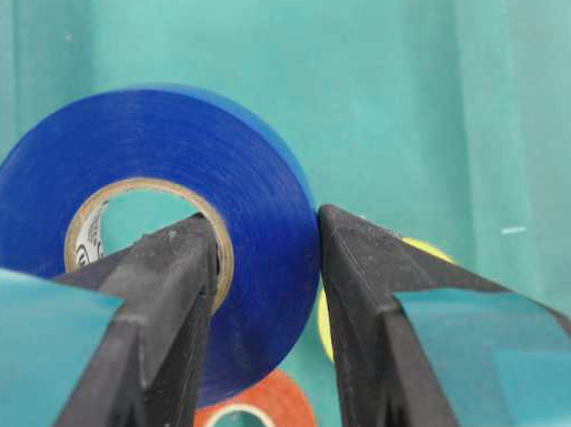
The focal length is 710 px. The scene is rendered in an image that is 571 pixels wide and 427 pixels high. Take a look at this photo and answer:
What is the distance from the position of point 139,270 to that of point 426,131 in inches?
11.53

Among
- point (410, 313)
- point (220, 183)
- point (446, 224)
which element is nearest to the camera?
point (410, 313)

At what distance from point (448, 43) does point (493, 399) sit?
1.098 ft

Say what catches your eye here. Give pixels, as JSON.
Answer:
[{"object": "tape", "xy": [152, 229]}]

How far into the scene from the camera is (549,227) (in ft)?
1.22

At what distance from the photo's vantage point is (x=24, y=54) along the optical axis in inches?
15.12

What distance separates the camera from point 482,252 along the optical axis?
369 mm

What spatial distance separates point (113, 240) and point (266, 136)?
0.24m

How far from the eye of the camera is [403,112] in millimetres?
376

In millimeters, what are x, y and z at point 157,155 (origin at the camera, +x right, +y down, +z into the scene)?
(-26, -12, 143)

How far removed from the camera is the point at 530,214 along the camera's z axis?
0.37 metres

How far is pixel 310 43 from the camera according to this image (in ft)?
1.25

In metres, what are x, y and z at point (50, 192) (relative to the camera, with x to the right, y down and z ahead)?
(-0.049, -0.004, 0.146)

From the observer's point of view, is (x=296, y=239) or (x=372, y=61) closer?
(x=296, y=239)

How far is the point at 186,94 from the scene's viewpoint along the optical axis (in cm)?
13.9

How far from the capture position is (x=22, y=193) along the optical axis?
0.15 m

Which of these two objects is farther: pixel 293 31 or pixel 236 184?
pixel 293 31
